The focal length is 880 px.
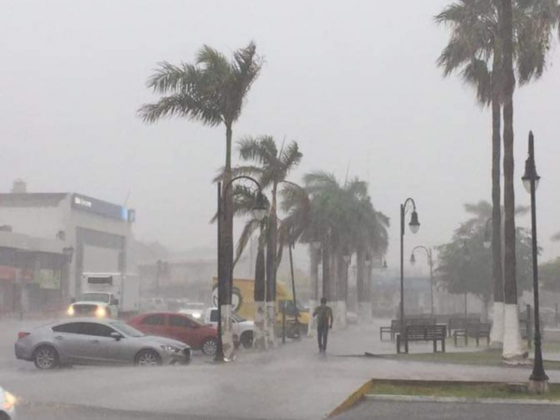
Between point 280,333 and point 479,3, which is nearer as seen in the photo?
point 479,3

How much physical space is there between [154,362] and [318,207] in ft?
122

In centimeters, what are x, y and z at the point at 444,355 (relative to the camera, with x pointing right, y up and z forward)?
(480, -425, 2580)

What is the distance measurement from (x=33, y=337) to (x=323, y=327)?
9.58 metres

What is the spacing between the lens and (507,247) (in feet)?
77.5

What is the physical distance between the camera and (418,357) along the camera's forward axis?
82.1ft

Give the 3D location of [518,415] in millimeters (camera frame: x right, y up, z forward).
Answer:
(3568, -3075, 13203)

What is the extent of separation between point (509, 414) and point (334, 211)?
148 feet

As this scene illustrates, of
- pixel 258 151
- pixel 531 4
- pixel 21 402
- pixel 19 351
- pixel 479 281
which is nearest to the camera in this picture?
pixel 21 402

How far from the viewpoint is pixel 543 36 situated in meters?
23.9

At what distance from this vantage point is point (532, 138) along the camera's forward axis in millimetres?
16984

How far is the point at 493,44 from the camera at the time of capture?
90.2 ft

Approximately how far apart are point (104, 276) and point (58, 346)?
100ft

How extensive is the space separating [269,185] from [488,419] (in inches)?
858

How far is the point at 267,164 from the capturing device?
34500 millimetres

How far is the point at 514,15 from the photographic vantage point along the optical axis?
27.0m

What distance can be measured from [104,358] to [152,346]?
4.16ft

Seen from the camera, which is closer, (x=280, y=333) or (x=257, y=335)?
(x=257, y=335)

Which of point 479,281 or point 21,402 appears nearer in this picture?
point 21,402

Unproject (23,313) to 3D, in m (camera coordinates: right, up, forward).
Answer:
(-20.03, -8.06, 68.88)

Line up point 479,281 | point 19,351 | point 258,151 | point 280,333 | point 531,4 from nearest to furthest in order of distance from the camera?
point 19,351 < point 531,4 < point 258,151 < point 280,333 < point 479,281

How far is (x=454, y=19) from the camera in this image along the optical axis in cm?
2988

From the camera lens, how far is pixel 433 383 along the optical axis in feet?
53.6
